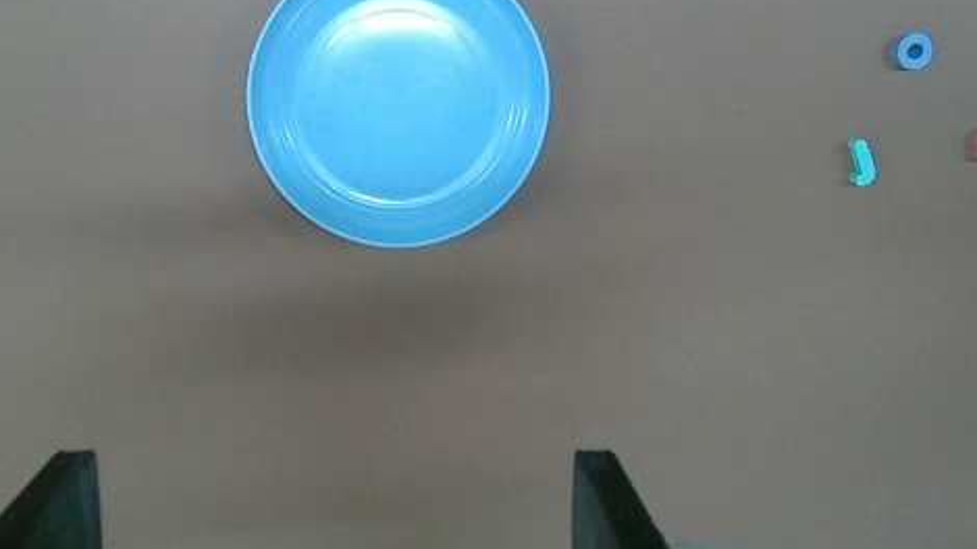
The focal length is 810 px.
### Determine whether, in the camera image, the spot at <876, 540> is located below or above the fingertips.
In the camera image, the spot at <876, 540> is below the fingertips.

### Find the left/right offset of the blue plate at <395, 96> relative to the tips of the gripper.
Just about 14mm right.

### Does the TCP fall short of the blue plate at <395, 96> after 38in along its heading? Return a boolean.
false

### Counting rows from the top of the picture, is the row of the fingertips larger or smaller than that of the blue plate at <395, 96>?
The row number is larger for the fingertips.

